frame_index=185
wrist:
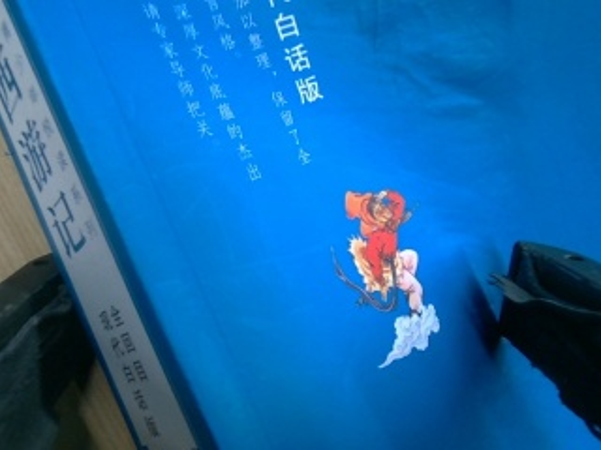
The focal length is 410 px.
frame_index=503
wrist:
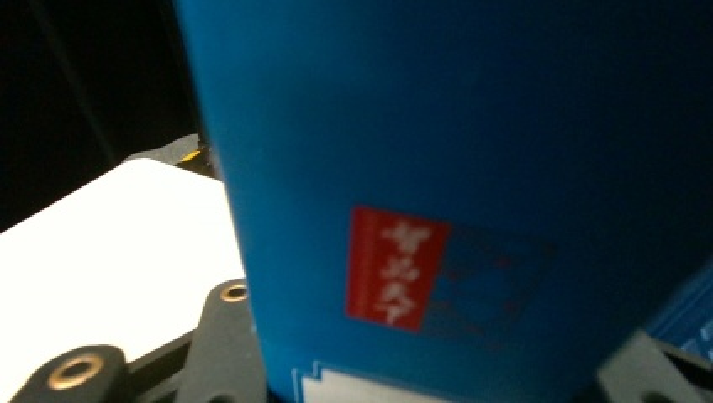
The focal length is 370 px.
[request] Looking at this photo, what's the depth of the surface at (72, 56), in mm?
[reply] 1213 mm
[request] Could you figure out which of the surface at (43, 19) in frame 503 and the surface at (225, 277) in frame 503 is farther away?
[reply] The surface at (43, 19) in frame 503
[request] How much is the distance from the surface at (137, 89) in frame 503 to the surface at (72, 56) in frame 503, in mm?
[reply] 248 mm
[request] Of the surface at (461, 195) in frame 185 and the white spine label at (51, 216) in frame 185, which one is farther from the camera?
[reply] The surface at (461, 195) in frame 185
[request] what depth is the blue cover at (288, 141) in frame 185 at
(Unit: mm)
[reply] 70 mm
